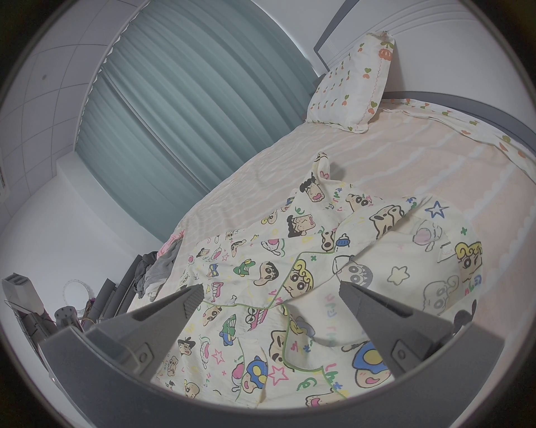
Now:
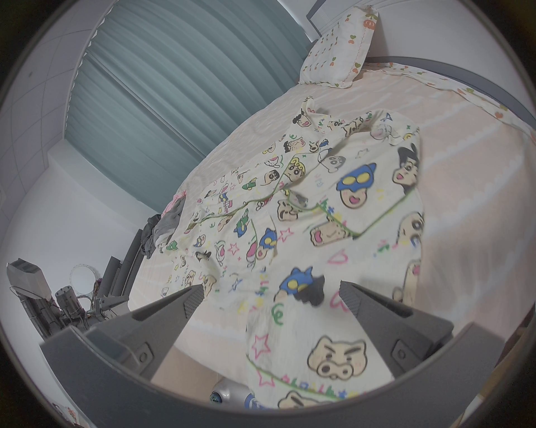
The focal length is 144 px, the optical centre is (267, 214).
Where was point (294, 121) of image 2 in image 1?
[302, 188]
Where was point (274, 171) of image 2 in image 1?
[272, 265]
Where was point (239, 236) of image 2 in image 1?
[225, 344]
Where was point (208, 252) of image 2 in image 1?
[192, 341]
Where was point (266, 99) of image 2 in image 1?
[271, 135]
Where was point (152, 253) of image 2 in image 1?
[143, 296]
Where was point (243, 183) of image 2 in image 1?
[236, 262]
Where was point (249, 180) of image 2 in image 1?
[243, 260]
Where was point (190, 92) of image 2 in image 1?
[197, 125]
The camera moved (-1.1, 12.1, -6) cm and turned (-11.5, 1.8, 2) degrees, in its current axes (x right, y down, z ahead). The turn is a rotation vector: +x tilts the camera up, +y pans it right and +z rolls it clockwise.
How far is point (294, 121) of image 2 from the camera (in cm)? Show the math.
Match in image 1: (302, 188)
Lens distortion: too large to triangulate
Estimated depth ~ 30.4 cm
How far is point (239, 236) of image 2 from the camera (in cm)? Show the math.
Match in image 1: (225, 344)
Lens distortion: too large to triangulate
Estimated depth ~ 26.1 cm
